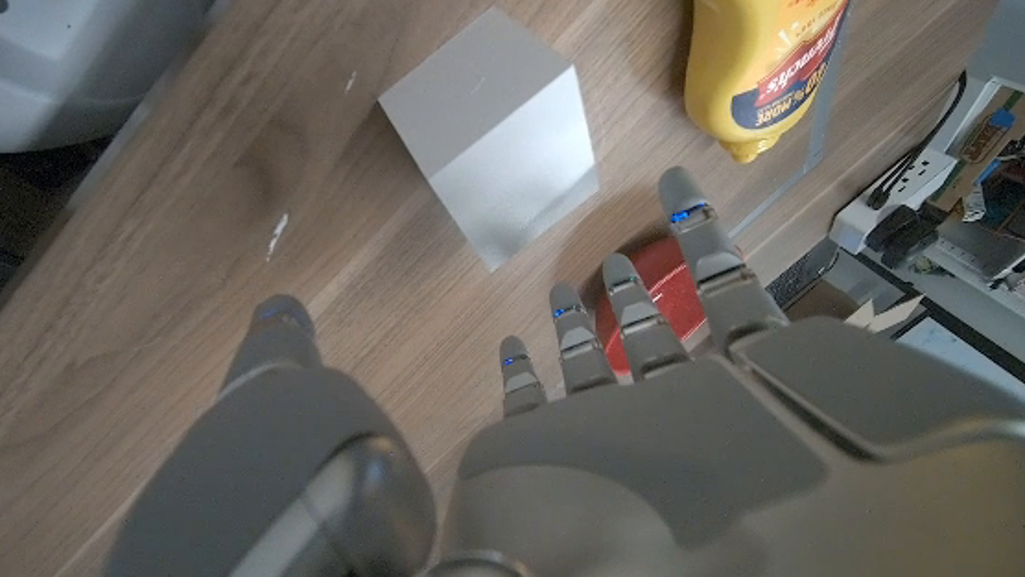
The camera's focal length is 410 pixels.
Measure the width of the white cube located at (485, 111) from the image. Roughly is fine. Approx. 0.06 m
